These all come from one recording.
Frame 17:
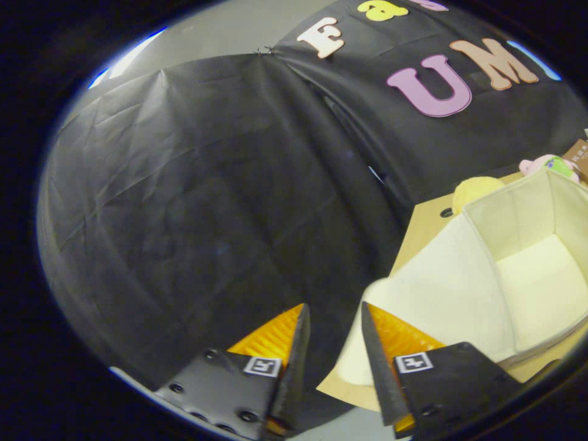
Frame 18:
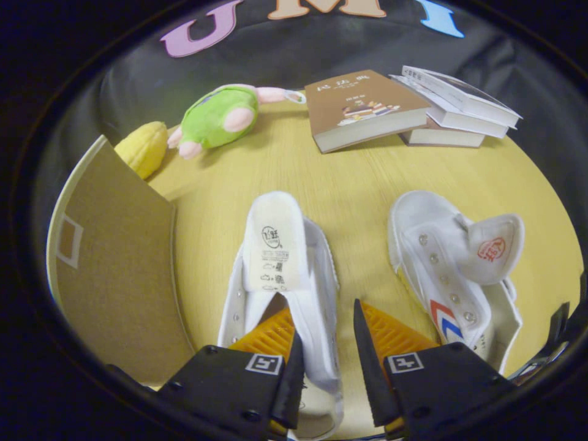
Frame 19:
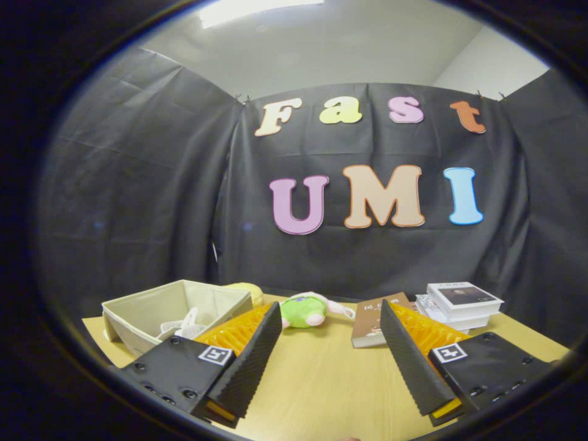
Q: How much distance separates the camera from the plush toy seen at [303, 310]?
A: Approx. 479 millimetres.
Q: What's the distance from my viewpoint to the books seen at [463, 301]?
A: Approx. 353 millimetres.
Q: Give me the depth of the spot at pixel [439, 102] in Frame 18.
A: Approx. 211 millimetres.
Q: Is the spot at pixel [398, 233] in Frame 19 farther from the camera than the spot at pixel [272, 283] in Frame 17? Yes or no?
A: Yes.
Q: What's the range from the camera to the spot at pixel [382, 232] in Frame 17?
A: Approx. 784 millimetres.
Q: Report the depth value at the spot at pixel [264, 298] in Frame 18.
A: Approx. 119 millimetres.
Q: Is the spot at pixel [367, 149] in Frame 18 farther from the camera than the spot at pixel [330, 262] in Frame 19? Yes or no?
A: No.
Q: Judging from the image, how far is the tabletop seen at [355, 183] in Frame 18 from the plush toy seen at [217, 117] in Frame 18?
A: Approx. 229 millimetres.
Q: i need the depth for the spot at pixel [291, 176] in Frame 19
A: Approx. 1012 millimetres.
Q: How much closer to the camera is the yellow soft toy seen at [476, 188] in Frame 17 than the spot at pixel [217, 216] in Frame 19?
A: 766 millimetres.
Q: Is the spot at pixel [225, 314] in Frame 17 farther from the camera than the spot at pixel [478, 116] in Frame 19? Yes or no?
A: No.
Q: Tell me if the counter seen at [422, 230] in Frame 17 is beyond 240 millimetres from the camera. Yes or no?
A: Yes.
